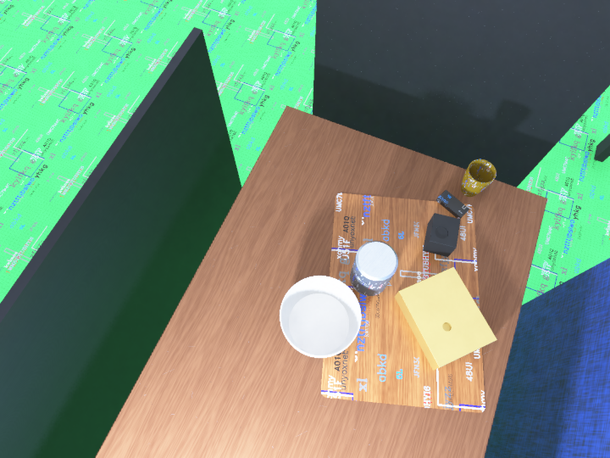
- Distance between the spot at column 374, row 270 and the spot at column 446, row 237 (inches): 7
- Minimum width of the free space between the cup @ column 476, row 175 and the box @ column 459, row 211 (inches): 1
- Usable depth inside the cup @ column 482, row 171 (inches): 3
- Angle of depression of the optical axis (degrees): 67
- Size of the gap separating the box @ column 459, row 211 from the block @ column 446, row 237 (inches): 1
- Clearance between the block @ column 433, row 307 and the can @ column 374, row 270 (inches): 1
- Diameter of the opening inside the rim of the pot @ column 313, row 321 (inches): 5
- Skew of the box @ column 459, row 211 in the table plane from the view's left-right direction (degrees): 46
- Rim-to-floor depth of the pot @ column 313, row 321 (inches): 3
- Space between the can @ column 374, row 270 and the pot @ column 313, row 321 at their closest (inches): 1
